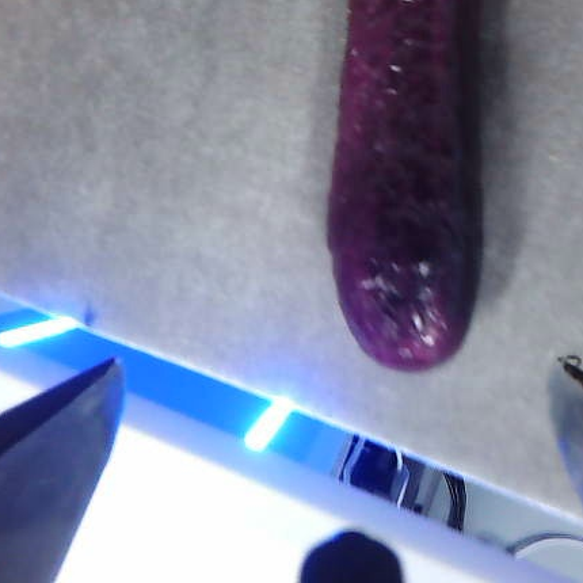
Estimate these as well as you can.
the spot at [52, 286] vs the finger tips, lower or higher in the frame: higher
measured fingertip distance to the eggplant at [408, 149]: 6.6 cm
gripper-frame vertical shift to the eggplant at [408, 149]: up: 4.0 cm
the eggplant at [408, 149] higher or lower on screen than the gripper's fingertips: higher
